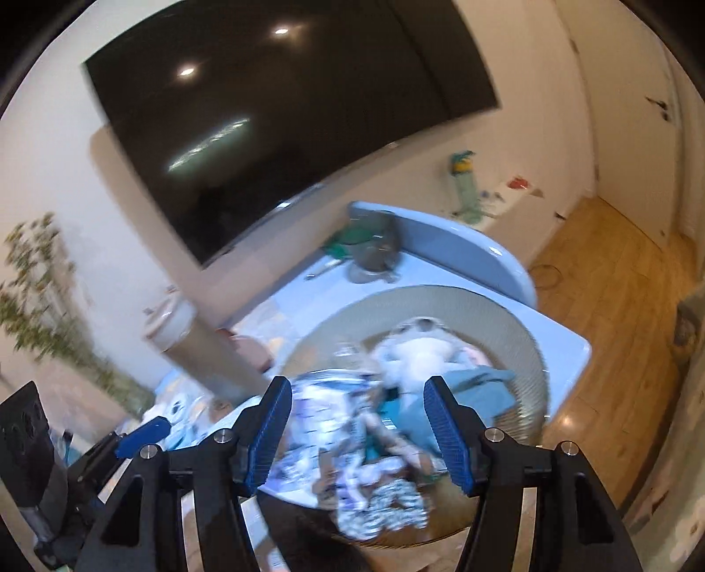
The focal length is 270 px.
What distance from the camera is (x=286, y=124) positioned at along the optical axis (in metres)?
0.400

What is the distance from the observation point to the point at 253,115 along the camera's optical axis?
1.198 ft

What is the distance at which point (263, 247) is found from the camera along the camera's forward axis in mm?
586

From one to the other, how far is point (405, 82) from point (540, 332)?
0.590 meters

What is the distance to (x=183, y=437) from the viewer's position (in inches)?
14.06

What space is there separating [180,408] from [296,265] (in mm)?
416

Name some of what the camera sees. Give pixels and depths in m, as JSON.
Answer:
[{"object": "round woven basket", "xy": [529, 348], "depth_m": 0.214}, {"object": "grey mug", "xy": [375, 251], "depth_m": 0.432}, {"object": "blue-and-white plastic packet", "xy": [326, 414], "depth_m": 0.203}]

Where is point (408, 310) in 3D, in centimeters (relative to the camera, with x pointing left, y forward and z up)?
(-6.3, 31.9, -0.1)

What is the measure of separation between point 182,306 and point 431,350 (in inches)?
10.33

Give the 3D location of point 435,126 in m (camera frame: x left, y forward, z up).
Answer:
(-0.201, 0.545, 0.457)

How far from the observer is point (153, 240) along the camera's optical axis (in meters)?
0.443

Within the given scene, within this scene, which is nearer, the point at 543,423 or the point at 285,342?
the point at 543,423

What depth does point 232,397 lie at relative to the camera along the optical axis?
1.061 feet

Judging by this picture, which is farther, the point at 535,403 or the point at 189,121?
the point at 189,121

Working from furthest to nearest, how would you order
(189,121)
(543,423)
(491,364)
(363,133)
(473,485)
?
(363,133), (189,121), (491,364), (543,423), (473,485)

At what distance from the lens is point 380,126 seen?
48.5 cm

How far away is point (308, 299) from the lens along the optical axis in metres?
0.514

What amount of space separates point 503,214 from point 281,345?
31.30 inches
